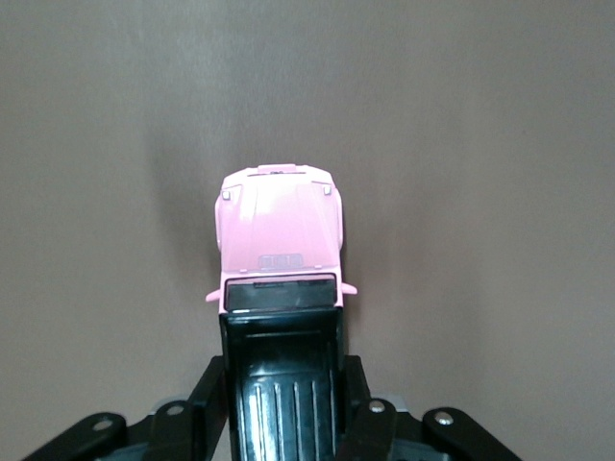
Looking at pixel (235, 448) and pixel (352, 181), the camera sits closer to pixel (235, 448).
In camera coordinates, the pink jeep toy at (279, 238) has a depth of 149 mm.
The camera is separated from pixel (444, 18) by 165 mm.
